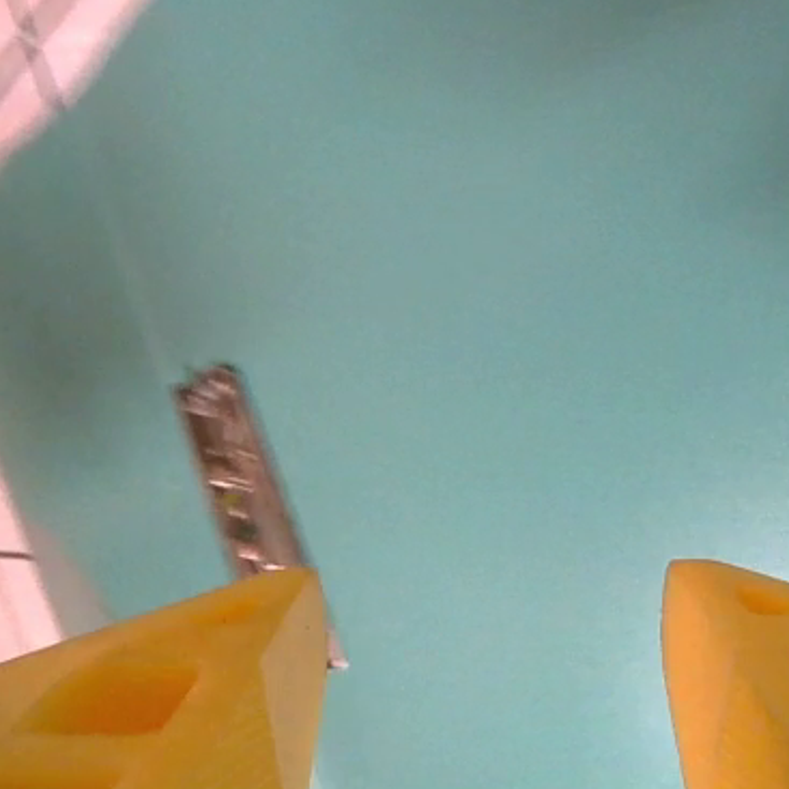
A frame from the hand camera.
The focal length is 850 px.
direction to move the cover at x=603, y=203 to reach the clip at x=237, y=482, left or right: left
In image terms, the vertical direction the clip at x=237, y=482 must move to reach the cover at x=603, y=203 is up.
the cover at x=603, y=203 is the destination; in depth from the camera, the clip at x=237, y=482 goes closer
